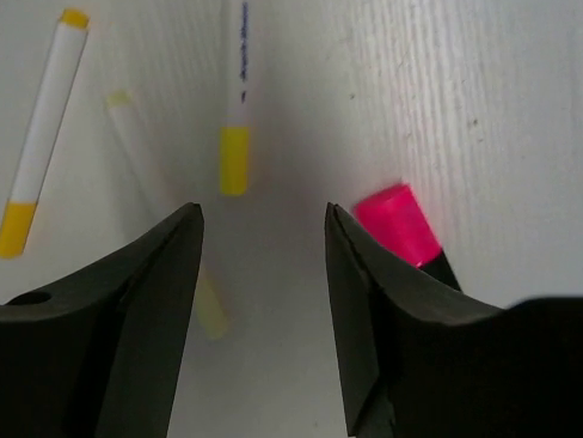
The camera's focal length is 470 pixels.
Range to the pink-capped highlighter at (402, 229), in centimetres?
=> 19.6 cm.
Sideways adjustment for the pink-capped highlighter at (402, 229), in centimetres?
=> Right: 5.6 cm.
